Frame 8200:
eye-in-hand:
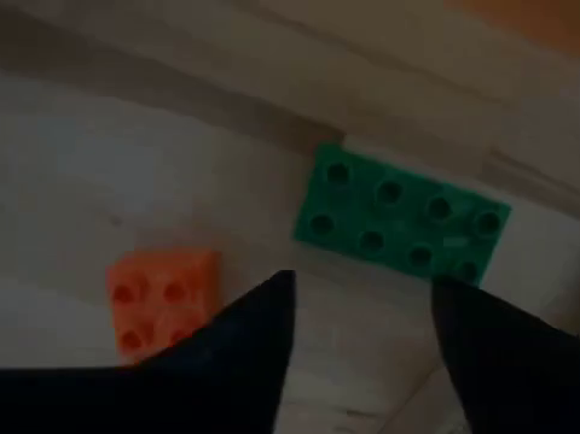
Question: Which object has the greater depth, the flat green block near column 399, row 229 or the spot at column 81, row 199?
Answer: spot at column 81, row 199

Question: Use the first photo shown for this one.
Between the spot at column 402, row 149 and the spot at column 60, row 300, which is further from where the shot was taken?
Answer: spot at column 60, row 300

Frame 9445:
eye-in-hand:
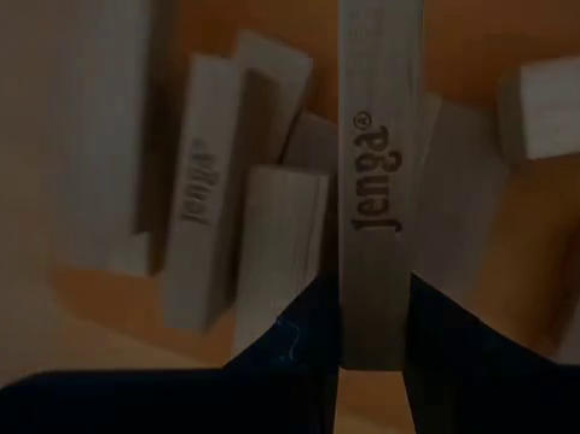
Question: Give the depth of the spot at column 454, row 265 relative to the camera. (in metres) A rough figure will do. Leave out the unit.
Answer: 0.11

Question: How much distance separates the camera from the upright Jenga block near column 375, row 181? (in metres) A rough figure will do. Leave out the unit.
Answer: 0.07

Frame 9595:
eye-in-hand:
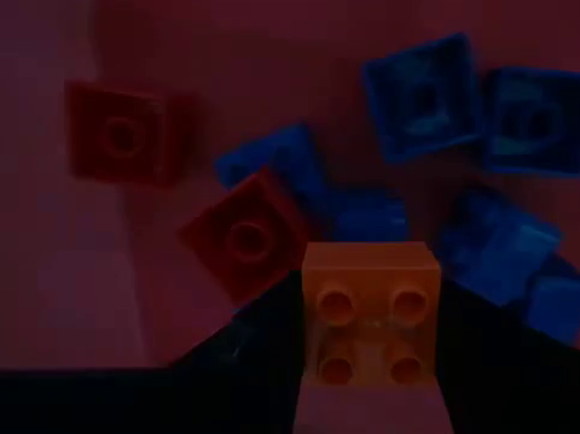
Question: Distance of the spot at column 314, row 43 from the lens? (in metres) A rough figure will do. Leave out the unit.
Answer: 0.14

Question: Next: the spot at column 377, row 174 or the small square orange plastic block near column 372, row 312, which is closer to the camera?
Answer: small square orange plastic block near column 372, row 312

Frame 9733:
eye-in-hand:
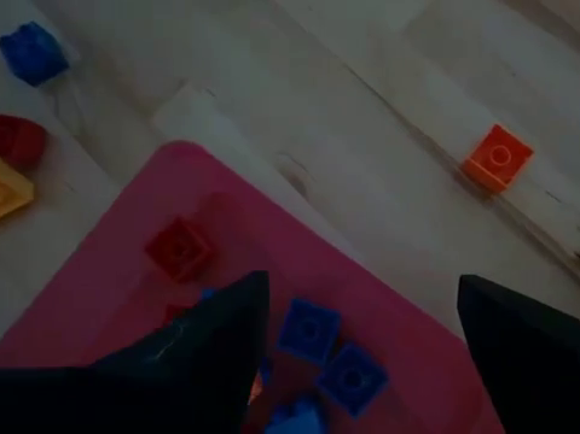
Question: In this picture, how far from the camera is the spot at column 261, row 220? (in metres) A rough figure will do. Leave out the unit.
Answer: 0.28

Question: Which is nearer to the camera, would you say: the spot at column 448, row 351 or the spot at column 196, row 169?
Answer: spot at column 448, row 351

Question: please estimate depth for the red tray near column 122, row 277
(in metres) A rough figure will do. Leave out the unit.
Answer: 0.29

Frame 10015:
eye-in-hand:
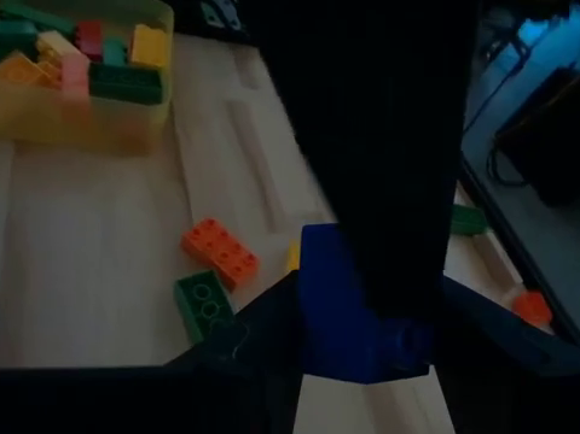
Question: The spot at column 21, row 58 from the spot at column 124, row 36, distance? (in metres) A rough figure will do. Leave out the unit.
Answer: 0.13

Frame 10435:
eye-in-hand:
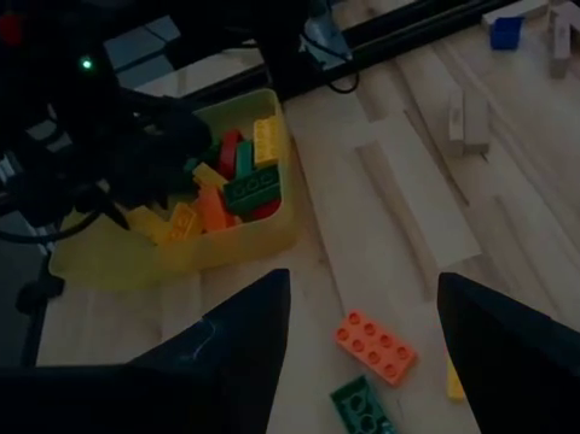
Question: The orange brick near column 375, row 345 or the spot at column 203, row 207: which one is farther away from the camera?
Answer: spot at column 203, row 207

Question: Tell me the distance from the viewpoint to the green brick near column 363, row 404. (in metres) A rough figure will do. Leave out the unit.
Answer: 0.29

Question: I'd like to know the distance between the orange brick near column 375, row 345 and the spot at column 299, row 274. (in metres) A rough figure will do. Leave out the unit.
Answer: 0.11

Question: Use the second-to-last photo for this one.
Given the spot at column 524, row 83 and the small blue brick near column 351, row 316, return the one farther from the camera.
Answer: spot at column 524, row 83

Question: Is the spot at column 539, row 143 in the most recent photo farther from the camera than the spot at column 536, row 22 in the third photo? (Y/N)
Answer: Y.

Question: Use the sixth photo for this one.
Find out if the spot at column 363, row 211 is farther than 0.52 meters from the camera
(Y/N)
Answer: N.

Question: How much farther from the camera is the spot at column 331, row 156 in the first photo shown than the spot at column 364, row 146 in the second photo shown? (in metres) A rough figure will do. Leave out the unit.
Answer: 0.05

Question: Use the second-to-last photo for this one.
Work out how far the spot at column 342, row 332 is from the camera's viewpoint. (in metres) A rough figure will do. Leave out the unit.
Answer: 0.08

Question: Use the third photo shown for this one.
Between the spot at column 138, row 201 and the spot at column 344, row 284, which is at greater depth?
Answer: spot at column 138, row 201

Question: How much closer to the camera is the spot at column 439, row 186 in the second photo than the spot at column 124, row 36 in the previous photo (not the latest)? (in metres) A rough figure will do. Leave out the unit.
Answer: 0.36

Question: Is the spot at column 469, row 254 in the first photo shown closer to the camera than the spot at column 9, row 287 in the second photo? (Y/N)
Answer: Y.

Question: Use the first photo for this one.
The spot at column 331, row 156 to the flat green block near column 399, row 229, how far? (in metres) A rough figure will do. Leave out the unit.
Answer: 0.03

